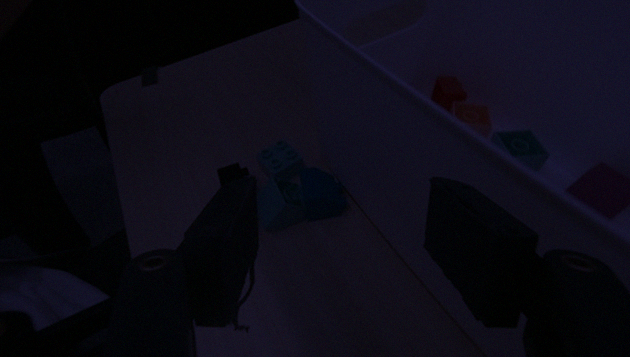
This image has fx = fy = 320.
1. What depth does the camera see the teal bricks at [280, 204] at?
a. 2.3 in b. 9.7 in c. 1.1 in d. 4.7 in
b
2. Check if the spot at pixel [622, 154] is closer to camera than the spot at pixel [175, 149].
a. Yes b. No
a
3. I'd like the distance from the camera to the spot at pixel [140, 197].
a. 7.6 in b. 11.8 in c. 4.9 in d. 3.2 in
b
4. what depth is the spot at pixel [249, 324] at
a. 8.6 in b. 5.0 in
a
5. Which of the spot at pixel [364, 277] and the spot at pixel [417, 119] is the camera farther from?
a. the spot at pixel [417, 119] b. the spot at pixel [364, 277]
b
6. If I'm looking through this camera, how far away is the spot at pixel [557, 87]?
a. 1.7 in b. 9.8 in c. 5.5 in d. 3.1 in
b
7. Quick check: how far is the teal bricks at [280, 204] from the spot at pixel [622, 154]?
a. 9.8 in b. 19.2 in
a
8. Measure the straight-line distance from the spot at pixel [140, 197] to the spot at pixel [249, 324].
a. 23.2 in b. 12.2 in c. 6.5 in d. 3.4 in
c
